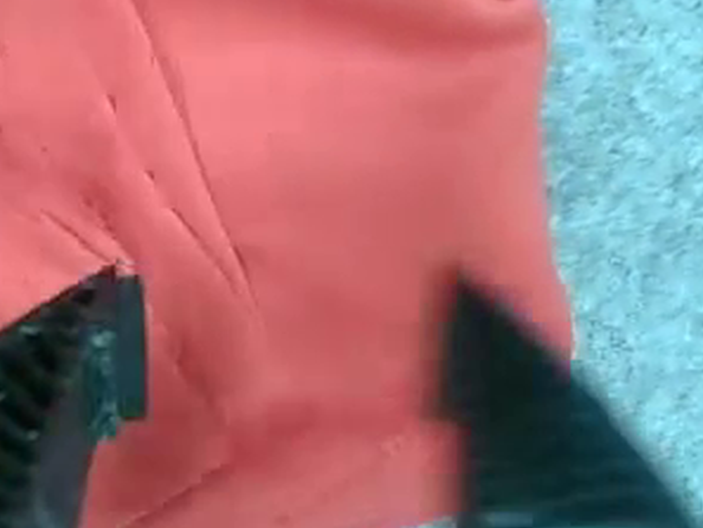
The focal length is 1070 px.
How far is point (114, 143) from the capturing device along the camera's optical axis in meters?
0.145

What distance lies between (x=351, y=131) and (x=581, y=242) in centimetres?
7.3

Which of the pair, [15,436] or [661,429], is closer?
[15,436]

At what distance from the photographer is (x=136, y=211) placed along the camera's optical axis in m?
0.149

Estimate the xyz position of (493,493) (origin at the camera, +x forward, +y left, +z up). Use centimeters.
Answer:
(9.8, -1.2, -2.0)

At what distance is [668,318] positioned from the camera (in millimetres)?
227

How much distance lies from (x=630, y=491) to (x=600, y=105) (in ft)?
0.357

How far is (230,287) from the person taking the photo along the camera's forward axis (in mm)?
157

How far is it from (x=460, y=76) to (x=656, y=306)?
0.296 feet

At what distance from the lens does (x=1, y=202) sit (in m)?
0.145

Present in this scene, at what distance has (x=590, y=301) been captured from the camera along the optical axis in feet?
0.715

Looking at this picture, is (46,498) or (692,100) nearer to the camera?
(46,498)

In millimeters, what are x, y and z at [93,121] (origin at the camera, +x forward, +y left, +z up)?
(143, 35, 19)

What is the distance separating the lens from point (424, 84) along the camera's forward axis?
0.502 feet

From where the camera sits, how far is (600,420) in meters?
0.109

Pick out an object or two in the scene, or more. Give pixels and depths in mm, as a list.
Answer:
- cloth [138,147]: 146 mm

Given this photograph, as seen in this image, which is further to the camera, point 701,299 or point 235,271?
point 701,299

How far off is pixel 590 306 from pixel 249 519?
3.23 inches
